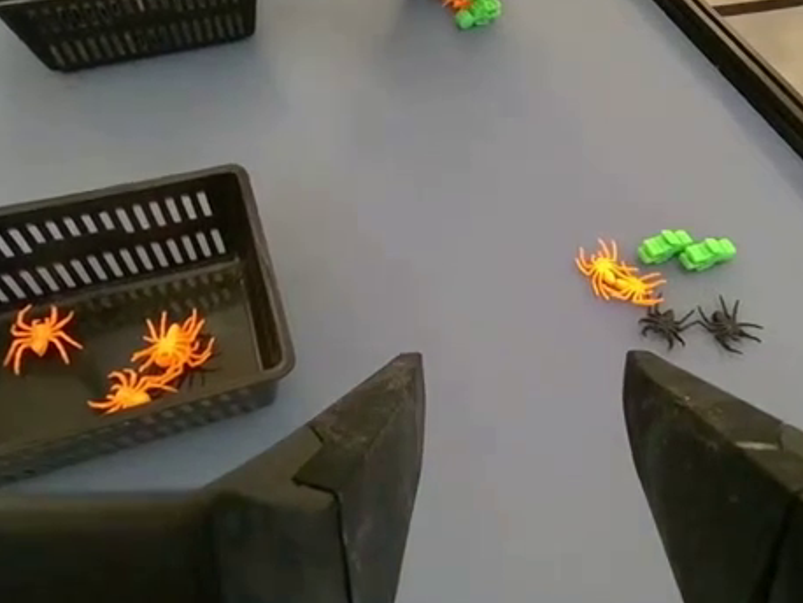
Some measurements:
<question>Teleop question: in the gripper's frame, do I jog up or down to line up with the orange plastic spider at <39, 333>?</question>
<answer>In the gripper frame, pointing straight at the orange plastic spider at <39, 333> requires the gripper to move down.</answer>
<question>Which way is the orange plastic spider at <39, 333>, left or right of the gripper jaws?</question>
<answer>The orange plastic spider at <39, 333> is positioned to the gripper's left.</answer>
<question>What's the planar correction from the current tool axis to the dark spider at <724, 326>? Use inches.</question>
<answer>The sideways and vertical offset from the gripper's axis to the dark spider at <724, 326> is 5.0 in to the right and 2.7 in down.</answer>
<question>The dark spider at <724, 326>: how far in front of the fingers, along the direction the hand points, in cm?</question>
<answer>In the gripper's forward direction, the gap from the tips to the dark spider at <724, 326> measures 18.5 cm.</answer>
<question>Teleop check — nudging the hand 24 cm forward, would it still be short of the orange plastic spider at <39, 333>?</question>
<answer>No.</answer>
